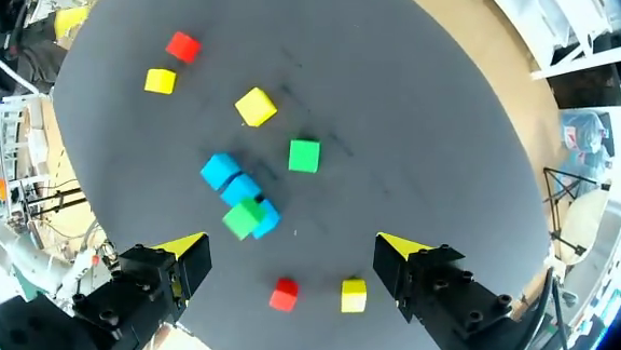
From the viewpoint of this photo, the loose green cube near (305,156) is 0.24 m away.
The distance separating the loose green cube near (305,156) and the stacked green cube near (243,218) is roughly 0.09 m.
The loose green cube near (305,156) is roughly 0.03 m across.
